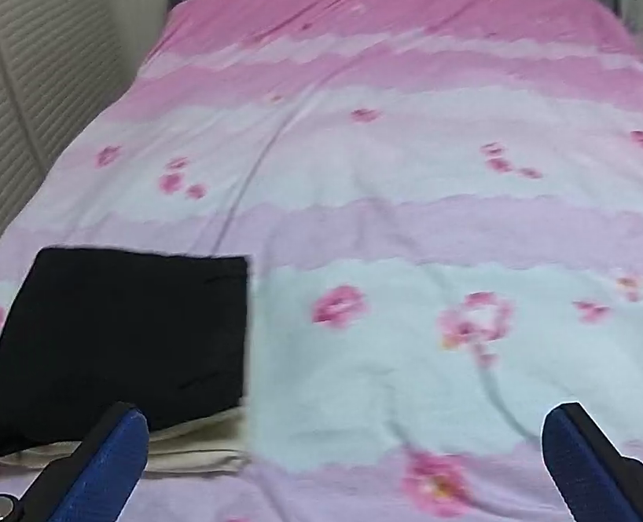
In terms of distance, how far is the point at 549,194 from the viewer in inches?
26.57

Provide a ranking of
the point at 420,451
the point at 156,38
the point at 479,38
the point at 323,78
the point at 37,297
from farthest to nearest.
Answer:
the point at 156,38, the point at 479,38, the point at 323,78, the point at 37,297, the point at 420,451

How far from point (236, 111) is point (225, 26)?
555 millimetres

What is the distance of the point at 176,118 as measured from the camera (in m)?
0.970

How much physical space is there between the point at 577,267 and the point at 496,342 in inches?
7.24

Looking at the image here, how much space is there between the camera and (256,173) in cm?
77.0

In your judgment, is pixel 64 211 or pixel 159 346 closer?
pixel 159 346

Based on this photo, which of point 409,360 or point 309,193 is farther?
point 309,193

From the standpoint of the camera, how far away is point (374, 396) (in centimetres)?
48.6

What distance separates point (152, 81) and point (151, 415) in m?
1.012

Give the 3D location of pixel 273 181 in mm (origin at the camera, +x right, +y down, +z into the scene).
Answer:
(-75, -125, 755)

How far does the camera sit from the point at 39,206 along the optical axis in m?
0.776

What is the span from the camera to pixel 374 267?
617mm

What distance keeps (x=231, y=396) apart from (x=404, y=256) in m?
0.309

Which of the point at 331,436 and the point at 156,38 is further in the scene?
the point at 156,38

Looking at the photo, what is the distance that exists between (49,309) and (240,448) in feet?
0.896

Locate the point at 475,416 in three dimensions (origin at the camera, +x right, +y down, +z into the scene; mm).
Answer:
(160, 162, 467)

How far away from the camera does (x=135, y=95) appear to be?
3.613 feet

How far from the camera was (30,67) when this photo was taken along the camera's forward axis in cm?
142.5

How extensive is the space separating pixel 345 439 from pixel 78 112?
6.180 ft

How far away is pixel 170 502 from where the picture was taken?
1.427 ft

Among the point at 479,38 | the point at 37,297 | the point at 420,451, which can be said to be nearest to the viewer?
the point at 420,451

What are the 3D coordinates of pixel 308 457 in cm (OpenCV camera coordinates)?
(-1.4, 19.8, 46.0)
